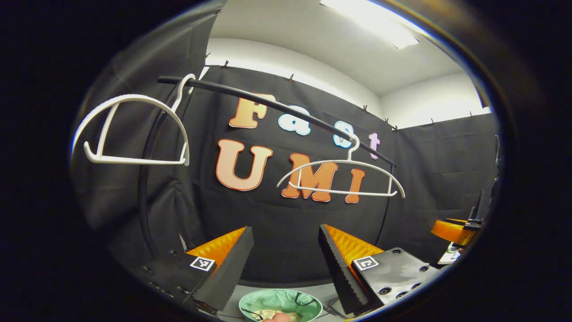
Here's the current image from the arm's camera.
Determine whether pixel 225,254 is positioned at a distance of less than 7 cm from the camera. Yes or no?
No
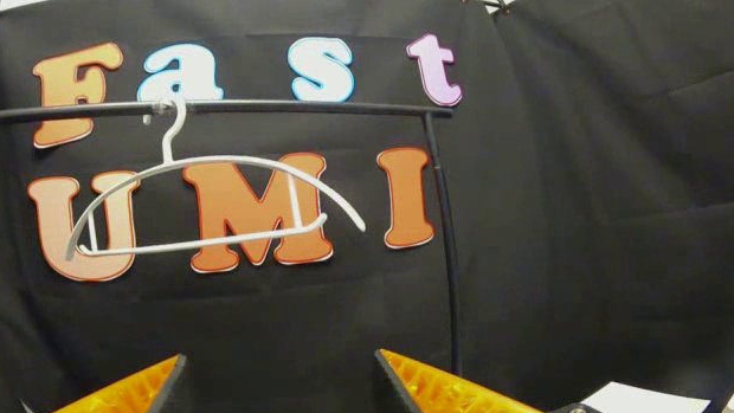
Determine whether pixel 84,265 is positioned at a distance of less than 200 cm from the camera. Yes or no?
Yes
